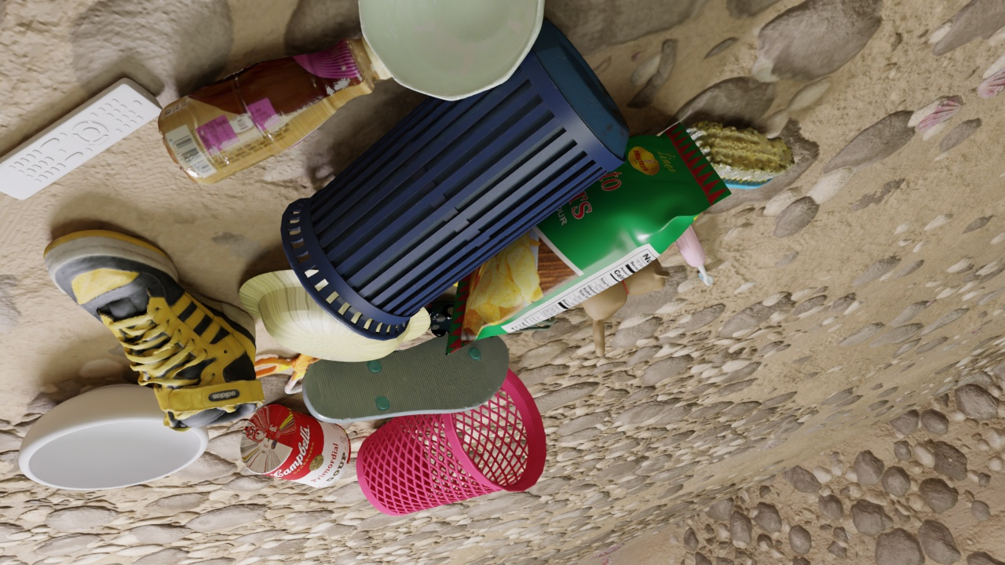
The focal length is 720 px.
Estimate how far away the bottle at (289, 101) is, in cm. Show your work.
Edges: (169, 153), (376, 57)
True span across the line of sight: about 15.4 cm
Span in pixels = sqrt((376 - 169)^2 + (153 - 57)^2) = 228 px
Distance from the camera = focal length * true span / span in pixels = 720 * 15.4 / 228 = 48.6 cm
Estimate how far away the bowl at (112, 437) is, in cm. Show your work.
Edges: (19, 464), (206, 430)
True span across the line of sight: about 20.4 cm
Span in pixels = sqrt((206 - 19)^2 + (464 - 430)^2) = 190 px
Distance from the camera = focal length * true span / span in pixels = 720 * 20.4 / 190 = 77.3 cm
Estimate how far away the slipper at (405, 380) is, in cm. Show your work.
Edges: (302, 389), (508, 368)
True span across the line of sight: about 24.2 cm
Span in pixels = sqrt((508 - 302)^2 + (389 - 368)^2) = 207 px
Distance from the camera = focal length * true span / span in pixels = 720 * 24.2 / 207 = 84.2 cm
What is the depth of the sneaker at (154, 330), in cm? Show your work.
Edges: (90, 230), (239, 419)
True span across the line of sight: about 21.0 cm
Span in pixels = sqrt((239 - 90)^2 + (419 - 230)^2) = 241 px
Distance from the camera = focal length * true span / span in pixels = 720 * 21.0 / 241 = 62.7 cm
